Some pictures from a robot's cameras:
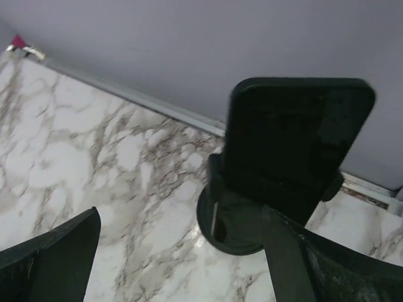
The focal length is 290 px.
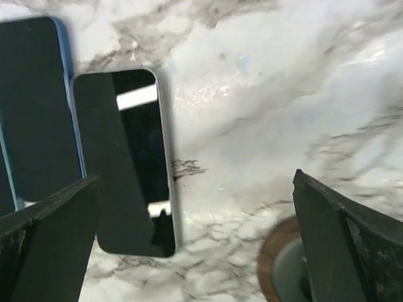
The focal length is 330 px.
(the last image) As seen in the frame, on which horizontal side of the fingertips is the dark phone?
left
